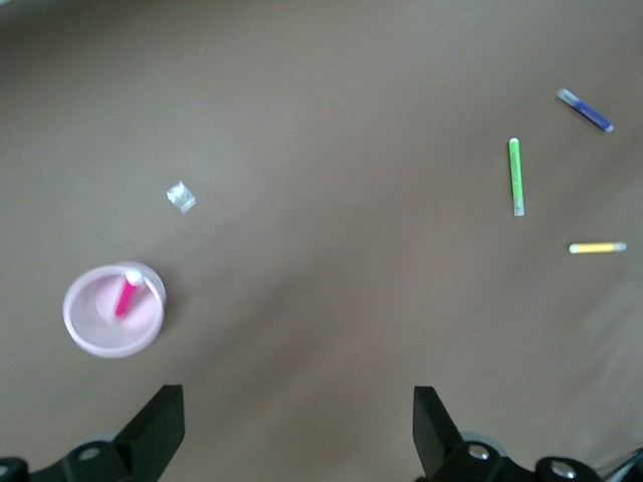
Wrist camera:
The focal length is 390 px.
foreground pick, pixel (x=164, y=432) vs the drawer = Not in the image
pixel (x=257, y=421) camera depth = 21.3 inches
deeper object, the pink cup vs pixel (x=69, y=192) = Pixel (x=69, y=192)
